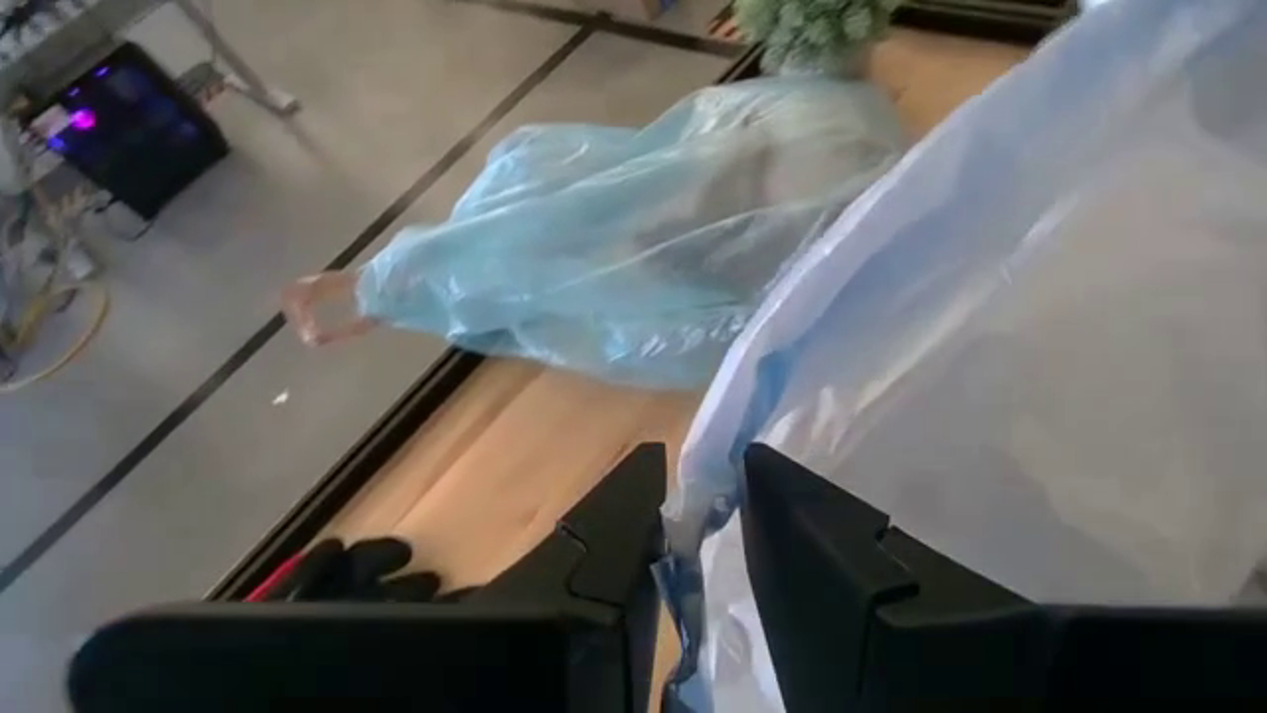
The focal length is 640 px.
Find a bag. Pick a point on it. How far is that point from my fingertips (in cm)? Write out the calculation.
Where the fingertips would meet: pixel (697, 474), depth ≈ 11.0 cm
Bag: pixel (608, 254), depth ≈ 44.4 cm
Ahead = object depth − fingertip depth = 44.4 − 11.0 = 33.4 cm
Right of the fingertips ≈ -3.0 cm
Down from the fingertips ≈ -9.3 cm
Distance = √(ahead² + right² + down²) = √(33.4² + (-3.0)² + (-9.3)²) = 34.8 cm
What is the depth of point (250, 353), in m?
1.895
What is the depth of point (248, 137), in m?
2.662
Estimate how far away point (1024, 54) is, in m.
0.544
